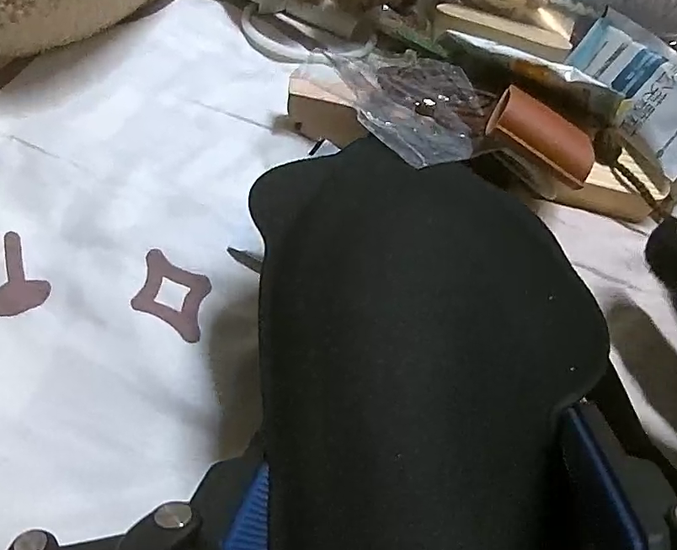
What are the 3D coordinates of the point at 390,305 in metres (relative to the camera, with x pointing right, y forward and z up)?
(0.011, 0.112, -0.007)

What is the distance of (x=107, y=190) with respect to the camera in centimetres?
18.8

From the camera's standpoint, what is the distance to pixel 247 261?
7.29 inches

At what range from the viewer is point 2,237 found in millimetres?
166

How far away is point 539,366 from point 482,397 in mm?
20

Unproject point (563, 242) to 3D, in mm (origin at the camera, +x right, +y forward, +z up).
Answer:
(104, 223, 16)

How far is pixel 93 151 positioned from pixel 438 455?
0.181 metres

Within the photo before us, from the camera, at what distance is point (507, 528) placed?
3.58 inches

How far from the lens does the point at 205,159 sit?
0.208 m

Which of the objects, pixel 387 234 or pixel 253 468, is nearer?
pixel 253 468

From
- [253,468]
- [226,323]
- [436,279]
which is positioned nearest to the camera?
[253,468]

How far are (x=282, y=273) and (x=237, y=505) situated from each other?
0.189 feet

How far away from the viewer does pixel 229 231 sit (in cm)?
19.1

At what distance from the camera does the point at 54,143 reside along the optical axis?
193 mm

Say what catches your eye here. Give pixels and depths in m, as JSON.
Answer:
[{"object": "black eye mask", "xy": [425, 379], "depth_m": 0.104}, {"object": "patterned bedspread", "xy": [13, 177], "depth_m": 0.179}]

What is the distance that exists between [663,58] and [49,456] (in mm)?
334

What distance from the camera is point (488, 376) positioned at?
4.29 inches

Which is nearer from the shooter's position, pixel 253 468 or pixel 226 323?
pixel 253 468
